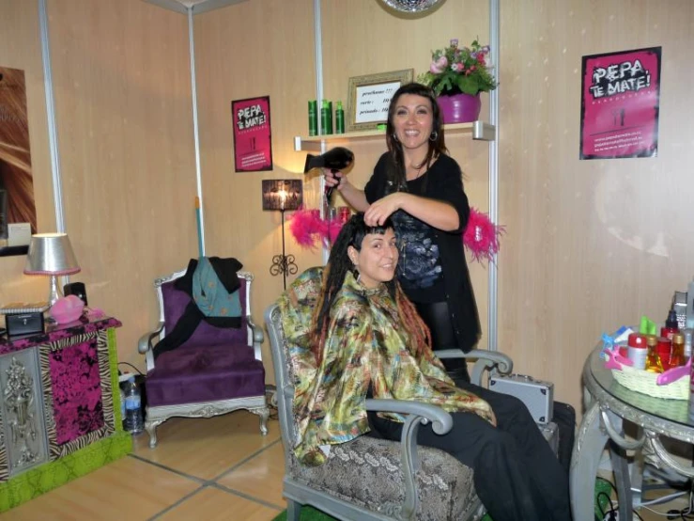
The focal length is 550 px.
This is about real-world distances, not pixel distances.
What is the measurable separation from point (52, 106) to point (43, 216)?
0.60 m

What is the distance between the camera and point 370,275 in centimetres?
187

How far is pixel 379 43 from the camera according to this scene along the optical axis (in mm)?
2955

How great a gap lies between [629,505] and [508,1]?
221 cm

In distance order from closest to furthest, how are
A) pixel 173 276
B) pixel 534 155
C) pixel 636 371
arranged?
pixel 636 371, pixel 534 155, pixel 173 276

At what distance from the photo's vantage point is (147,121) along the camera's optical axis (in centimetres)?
348

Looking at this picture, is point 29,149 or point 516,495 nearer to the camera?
point 516,495

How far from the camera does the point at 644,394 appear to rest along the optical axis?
4.48 ft

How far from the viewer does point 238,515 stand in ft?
7.64

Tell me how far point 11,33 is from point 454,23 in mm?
2239

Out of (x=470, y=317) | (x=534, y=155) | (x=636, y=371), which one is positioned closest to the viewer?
(x=636, y=371)

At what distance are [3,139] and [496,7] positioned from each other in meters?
2.50

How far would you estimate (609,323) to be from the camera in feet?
8.24

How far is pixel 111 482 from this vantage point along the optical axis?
103 inches

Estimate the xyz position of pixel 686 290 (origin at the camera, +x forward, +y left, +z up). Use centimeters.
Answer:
(234, -145, -13)

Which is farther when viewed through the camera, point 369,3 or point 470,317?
point 369,3

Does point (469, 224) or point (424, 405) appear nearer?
point (424, 405)

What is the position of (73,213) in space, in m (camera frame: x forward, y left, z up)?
(3.08, 1.54, 0.26)

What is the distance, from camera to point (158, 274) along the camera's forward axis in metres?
3.58

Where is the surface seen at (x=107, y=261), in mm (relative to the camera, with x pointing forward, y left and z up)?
(3275, 1434, -8)

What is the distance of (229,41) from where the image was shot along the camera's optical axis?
354 centimetres

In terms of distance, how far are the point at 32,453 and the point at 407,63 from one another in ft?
8.61

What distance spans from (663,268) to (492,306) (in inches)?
31.0
